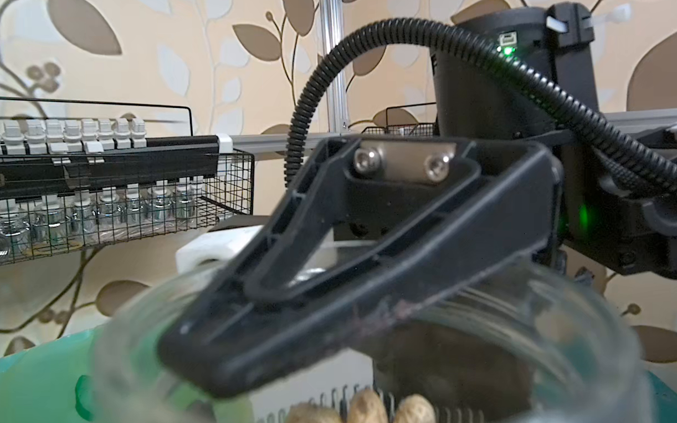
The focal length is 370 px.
Would point x=415, y=187 be more than 14 cm from the camera in this shot?
(A) Yes
(B) No
Answer: B
Is point x=534, y=17 less than 40 cm from the camera?
(A) Yes
(B) No
Answer: A
Depth to point x=402, y=81, please.
(A) 40 cm
(B) 76 cm
Answer: B
Looking at this photo, what's the depth of point x=44, y=209?
(A) 54 cm
(B) 37 cm
Answer: B
Of point x=374, y=5 and point x=606, y=38, which sits deeper in the scene?
(A) point x=606, y=38
(B) point x=374, y=5
Answer: B
depth from camera for point x=642, y=90
(A) 50 cm
(B) 25 cm
Answer: A
